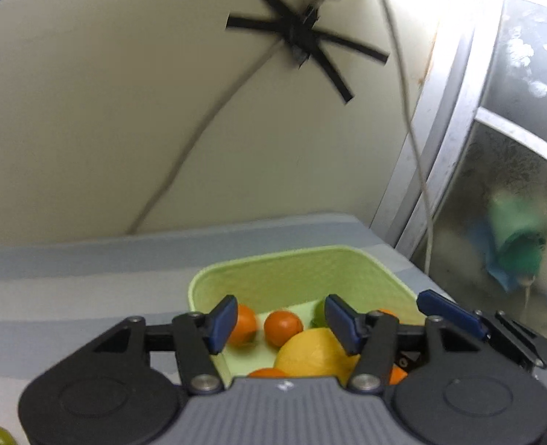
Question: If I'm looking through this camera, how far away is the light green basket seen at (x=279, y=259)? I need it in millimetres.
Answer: 223 mm

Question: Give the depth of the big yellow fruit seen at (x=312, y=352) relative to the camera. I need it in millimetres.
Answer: 141 mm

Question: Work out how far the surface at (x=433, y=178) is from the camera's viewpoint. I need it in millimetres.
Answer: 426 mm

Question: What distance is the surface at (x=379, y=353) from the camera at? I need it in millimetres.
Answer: 69 mm

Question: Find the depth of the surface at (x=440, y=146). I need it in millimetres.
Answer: 412 mm

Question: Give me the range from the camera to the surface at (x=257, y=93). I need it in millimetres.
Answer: 289 mm

